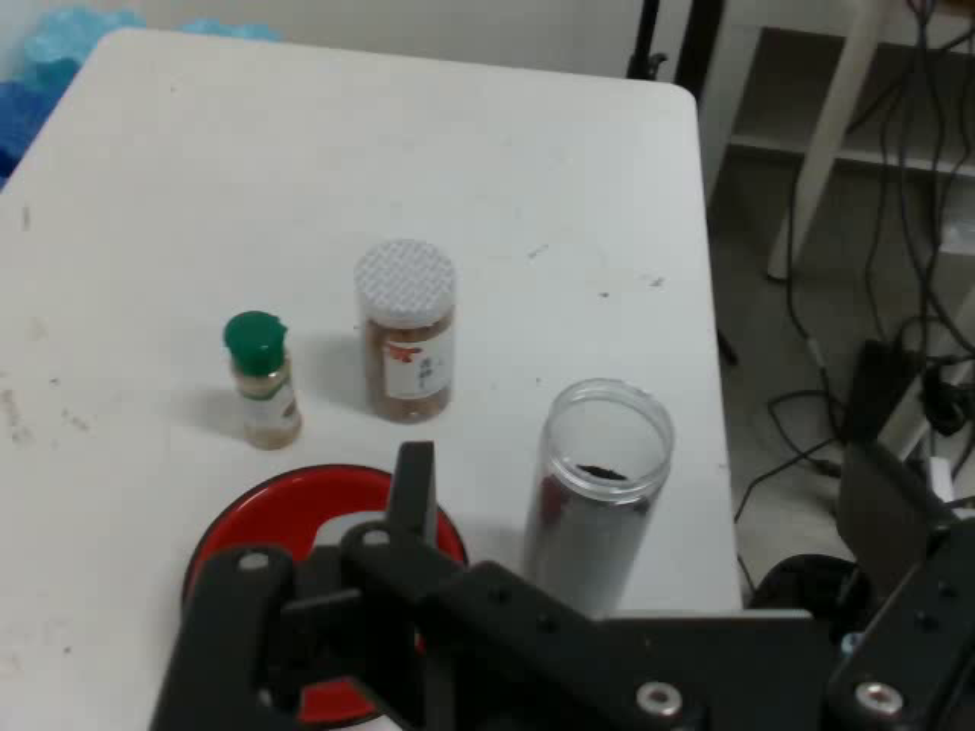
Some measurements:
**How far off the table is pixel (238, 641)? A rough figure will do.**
It's 423mm up.

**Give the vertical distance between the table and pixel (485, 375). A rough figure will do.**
Its height is 0mm.

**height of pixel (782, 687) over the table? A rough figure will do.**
It's 428mm up.

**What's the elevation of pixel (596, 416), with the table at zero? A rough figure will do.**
Its height is 168mm.

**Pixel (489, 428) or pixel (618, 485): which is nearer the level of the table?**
Pixel (489, 428) is lower.

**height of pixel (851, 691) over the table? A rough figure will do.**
It's 437mm up.

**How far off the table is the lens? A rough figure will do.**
The camera is at 530mm.

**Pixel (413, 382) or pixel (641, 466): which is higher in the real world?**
It's pixel (641, 466).

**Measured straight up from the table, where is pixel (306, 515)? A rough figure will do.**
It's 39mm up.

